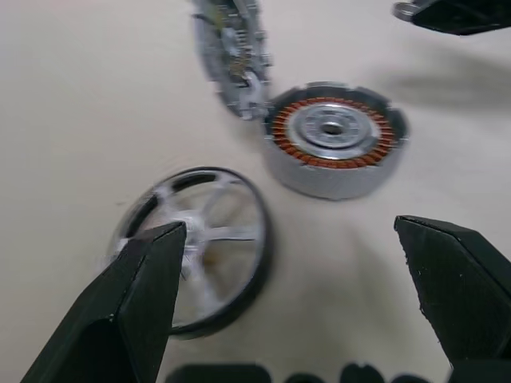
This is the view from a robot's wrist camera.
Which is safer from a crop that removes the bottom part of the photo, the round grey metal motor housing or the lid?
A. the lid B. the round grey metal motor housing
A
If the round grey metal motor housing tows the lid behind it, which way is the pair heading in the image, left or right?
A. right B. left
A
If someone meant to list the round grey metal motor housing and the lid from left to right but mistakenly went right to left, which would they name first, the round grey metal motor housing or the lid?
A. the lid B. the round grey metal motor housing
B
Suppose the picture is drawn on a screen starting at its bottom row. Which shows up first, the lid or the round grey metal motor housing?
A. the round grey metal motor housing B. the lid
A
